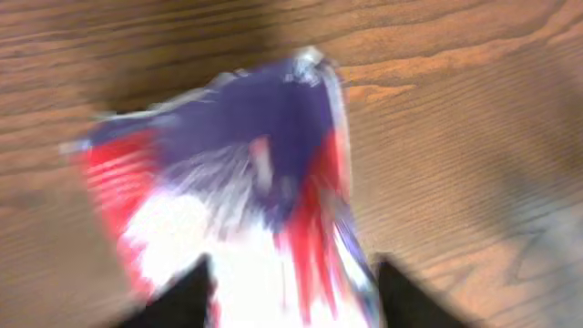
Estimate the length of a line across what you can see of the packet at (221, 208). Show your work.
Physical size ≈ 17.3 cm
Edge pixels: (107, 228), (349, 186)
Size in the image = √((349 − 107)² + (228 − 186)²) = 246 px
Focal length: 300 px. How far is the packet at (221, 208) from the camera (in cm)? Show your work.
Distance from the camera = focal length × physical size ÷ size in the image = 300 × 17.3 ÷ 246 = 21.1 cm
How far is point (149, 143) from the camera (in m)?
0.185
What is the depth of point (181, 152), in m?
0.189
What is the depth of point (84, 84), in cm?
17.6
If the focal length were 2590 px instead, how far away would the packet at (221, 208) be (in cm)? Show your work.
Distance from the camera = focal length × physical size ÷ size in the image = 2590 × 17.3 ÷ 246 = 182.1 cm
